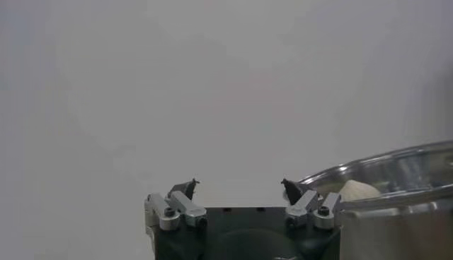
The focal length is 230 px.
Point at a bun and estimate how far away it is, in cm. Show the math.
Position in the image: (357, 189)
Edge pixels: (339, 192), (373, 187)
Size in pixels = sqrt((373 - 339)^2 + (192 - 187)^2) = 34 px
Physical size: about 5.4 cm
Distance = focal length * physical size / size in pixels = 230 * 5.4 / 34 = 36.5 cm
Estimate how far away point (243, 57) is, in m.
0.685
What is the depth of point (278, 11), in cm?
72.7
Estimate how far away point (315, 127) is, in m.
0.700
